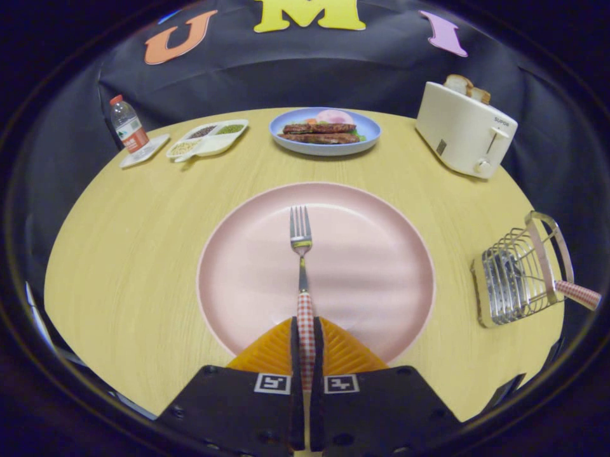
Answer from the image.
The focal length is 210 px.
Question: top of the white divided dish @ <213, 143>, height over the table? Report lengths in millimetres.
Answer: 27 millimetres

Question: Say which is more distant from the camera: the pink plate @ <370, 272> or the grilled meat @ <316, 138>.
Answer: the grilled meat

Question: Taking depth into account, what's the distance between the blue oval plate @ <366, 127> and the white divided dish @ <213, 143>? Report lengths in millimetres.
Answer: 299 millimetres

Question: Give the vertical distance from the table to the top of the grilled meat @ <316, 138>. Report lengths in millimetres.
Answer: 41 millimetres

